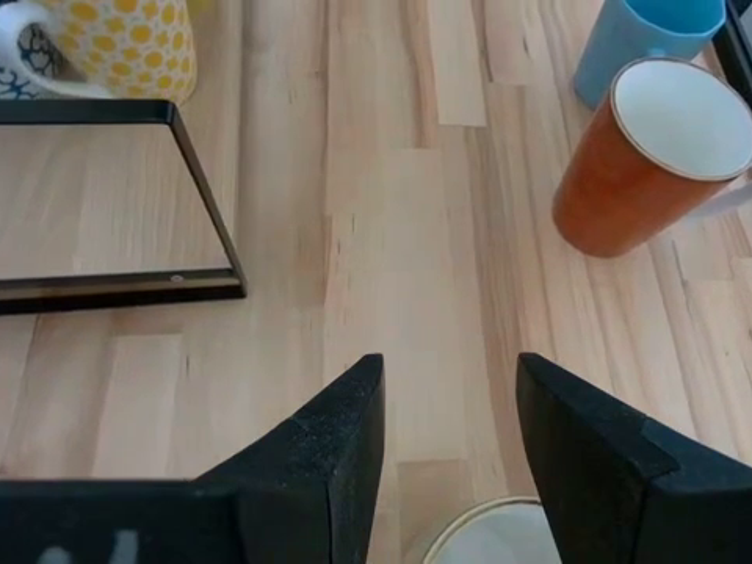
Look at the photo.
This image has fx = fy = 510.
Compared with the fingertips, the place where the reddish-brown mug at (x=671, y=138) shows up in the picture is higher.
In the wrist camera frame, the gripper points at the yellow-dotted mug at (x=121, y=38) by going up.
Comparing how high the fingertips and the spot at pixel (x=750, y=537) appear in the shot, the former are higher.
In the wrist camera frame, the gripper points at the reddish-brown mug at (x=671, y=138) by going up.
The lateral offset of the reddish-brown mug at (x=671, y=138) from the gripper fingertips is 14.1 cm to the right.
